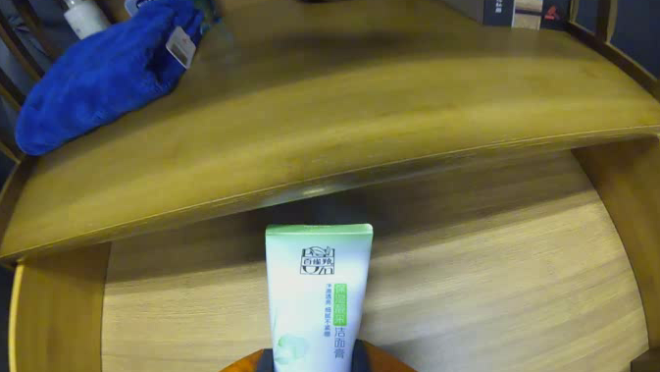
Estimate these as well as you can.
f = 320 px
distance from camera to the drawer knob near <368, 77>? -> I can't answer that: there isn't a drawer knob in the photo.
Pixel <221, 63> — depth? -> Pixel <221, 63> sits about 24.0cm away.
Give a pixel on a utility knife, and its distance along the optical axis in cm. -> I can't spot any utility knife.
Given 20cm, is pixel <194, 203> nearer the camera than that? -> yep
